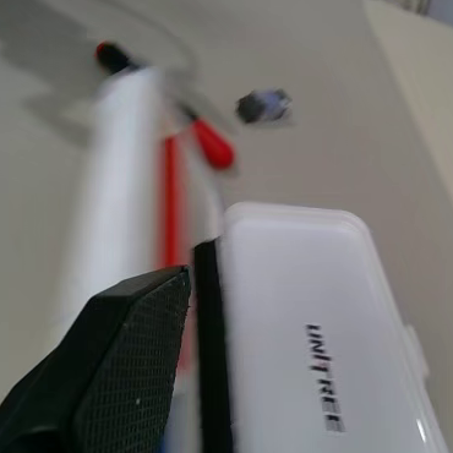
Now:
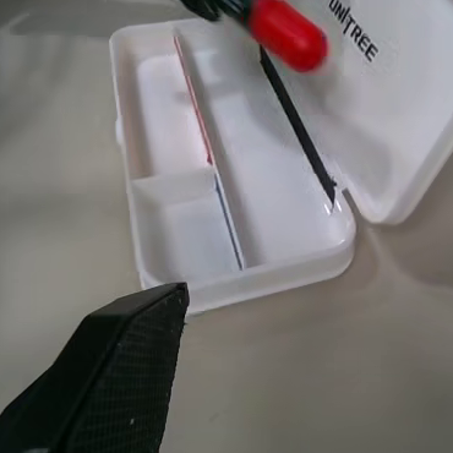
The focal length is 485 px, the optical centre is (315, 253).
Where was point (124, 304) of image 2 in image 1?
on the gripper
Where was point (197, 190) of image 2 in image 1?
hidden
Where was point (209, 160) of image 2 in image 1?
hidden
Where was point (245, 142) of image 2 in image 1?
hidden
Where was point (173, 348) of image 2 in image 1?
on the gripper
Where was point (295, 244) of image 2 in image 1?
out of view
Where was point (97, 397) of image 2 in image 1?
on the gripper
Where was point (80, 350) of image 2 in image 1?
on the gripper
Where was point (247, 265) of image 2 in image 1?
out of view
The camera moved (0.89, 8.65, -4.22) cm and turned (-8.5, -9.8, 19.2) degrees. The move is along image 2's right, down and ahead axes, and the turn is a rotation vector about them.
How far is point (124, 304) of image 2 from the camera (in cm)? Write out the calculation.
In image 1: it moves with the camera, so can't triangulate
Depth by eye ≈ 8.6 cm
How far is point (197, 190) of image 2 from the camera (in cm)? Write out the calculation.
In image 1: hidden, so can't triangulate
Depth by eye ≈ 23.4 cm
